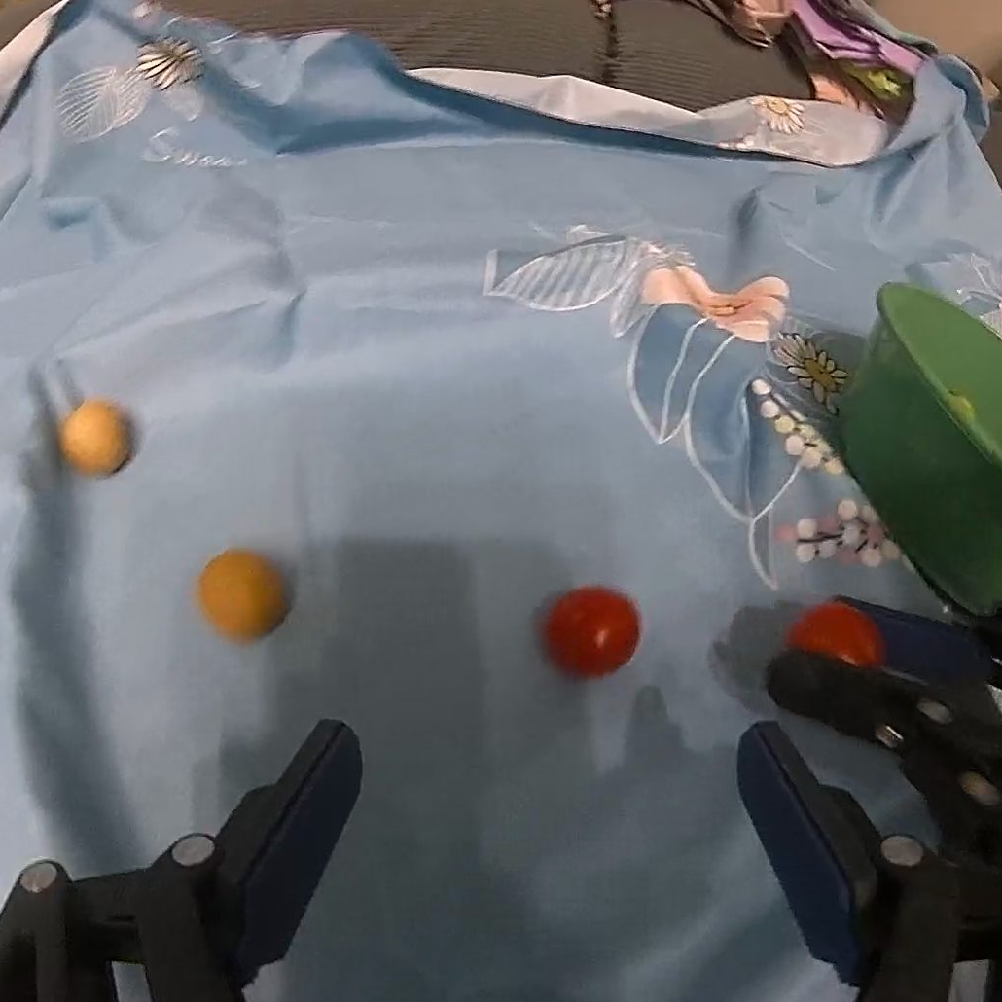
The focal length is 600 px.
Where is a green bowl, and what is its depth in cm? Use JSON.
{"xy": [975, 462], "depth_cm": 18.2}
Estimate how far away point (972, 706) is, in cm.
11.8
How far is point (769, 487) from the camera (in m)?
0.228
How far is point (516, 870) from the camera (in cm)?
14.2
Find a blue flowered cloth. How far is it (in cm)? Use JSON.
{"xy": [461, 357], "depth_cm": 23.6}
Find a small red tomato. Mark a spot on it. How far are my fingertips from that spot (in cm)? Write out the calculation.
Where the fingertips would meet: pixel (557, 729), depth: about 13.1 cm
Small red tomato: pixel (591, 628), depth: about 16.6 cm
Forward = object depth - fingertip depth = 16.6 - 13.1 = 3.5 cm
Right of the fingertips: about 0.9 cm
Down from the fingertips: about -2.0 cm
Straight-line distance = sqrt(forward^2 + right^2 + down^2) = sqrt(3.5^2 + 0.9^2 + (-2.0)^2) = 4.1 cm
